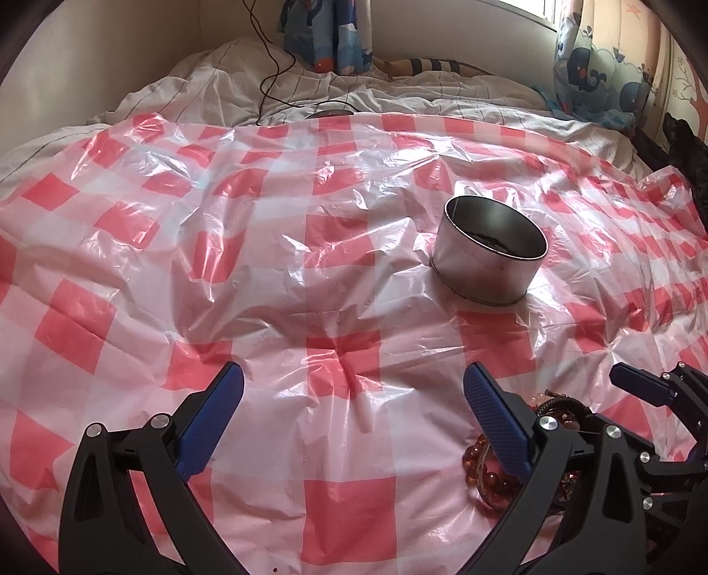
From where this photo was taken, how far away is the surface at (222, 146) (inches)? 14.5 in
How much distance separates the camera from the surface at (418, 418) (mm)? 151 mm
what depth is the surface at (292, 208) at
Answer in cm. 24.5 cm
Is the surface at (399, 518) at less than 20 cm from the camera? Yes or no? yes
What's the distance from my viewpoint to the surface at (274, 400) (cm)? 15.3 cm
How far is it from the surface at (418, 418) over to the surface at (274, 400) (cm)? 8.9 cm
